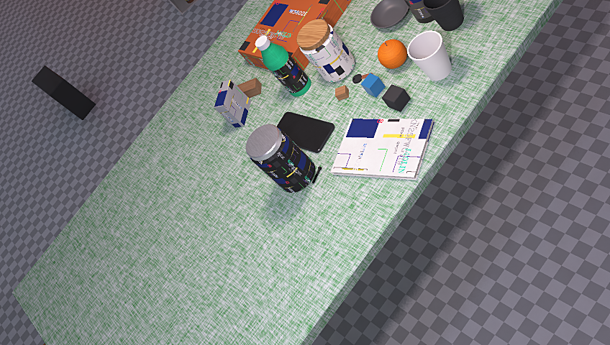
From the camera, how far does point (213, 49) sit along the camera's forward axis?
182.6cm

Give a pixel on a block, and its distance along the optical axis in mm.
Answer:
(372, 85), 1397 mm

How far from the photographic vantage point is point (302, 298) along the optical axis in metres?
1.254

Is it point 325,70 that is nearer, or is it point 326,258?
point 326,258

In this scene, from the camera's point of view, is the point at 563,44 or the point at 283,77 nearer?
the point at 283,77

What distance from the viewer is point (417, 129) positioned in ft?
4.275

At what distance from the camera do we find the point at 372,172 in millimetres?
1306

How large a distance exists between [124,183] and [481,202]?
1003 mm

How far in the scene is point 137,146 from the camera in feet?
5.840

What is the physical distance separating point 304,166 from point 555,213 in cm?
83.8

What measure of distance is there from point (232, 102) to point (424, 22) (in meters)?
0.465

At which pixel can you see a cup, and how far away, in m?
[426,47], 1.350 m

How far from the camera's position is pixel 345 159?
1359 millimetres

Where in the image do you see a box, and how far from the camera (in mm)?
(232, 103), 1566 mm

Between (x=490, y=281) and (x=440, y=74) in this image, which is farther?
(x=490, y=281)

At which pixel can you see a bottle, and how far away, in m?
[283,67], 1.475 m

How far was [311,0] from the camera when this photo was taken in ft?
5.298

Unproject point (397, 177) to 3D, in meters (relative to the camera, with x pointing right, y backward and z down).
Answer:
(0.174, -1.278, 0.009)

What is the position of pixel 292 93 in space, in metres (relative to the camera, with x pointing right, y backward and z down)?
(-0.029, -1.543, -0.180)

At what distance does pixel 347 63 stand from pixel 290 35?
18.8 cm

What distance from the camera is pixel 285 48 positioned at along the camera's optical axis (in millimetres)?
1572
